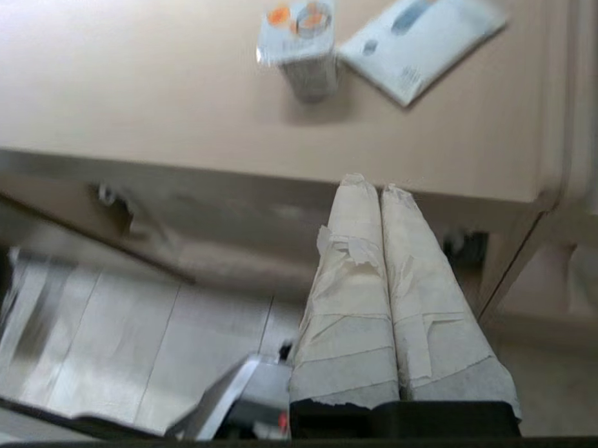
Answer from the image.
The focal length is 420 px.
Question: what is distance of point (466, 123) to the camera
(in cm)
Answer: Approximately 31.7 centimeters.

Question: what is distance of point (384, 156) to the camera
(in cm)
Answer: Approximately 33.1 centimeters.

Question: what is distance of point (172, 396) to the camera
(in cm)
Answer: Approximately 121.5 centimeters.

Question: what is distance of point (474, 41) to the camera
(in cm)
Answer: Approximately 33.2 centimeters.

